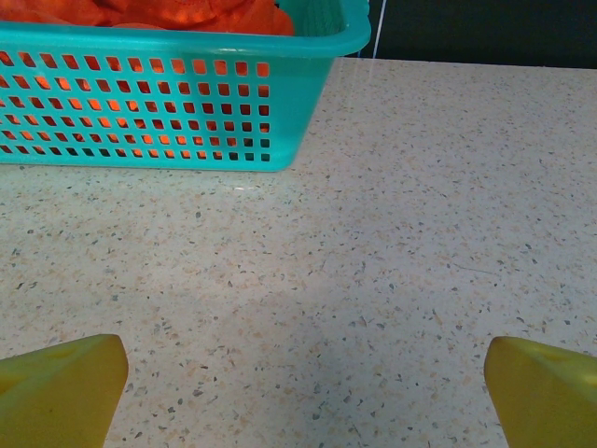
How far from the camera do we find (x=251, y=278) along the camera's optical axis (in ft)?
0.66

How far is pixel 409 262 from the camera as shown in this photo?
0.22m

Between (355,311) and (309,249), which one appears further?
(309,249)

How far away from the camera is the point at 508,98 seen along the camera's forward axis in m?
0.36

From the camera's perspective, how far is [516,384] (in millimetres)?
80

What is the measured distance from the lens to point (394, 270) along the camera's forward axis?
0.21 metres

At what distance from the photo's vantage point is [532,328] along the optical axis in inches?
7.49

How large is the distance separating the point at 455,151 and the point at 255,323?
0.21m

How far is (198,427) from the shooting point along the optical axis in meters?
0.15

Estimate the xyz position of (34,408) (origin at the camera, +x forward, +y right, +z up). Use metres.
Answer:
(0.064, -0.047, -0.033)

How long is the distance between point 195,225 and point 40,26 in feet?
0.40

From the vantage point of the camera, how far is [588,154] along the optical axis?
0.987 ft

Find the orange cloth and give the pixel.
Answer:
(187, 11)

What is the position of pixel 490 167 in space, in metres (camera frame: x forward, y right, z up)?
(0.282, 0.150, 0.044)

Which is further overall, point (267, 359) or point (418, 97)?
point (418, 97)

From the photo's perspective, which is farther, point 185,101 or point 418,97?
point 418,97

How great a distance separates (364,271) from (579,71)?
40.3 centimetres

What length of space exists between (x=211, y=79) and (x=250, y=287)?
0.363ft
